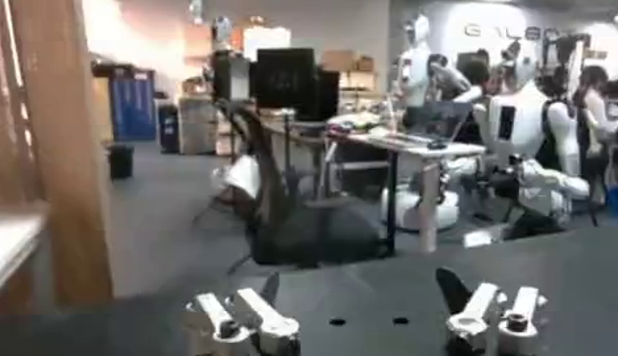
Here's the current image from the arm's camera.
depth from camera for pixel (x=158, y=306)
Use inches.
The depth is 22.7 in.
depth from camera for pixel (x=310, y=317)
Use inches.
The depth is 21.1 in.
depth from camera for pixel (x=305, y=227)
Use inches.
The depth is 71.4 in.
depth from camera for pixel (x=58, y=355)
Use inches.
The depth is 19.3 in.
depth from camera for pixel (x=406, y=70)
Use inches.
The depth is 119.2 in.
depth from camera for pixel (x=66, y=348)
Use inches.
The depth is 19.7 in.
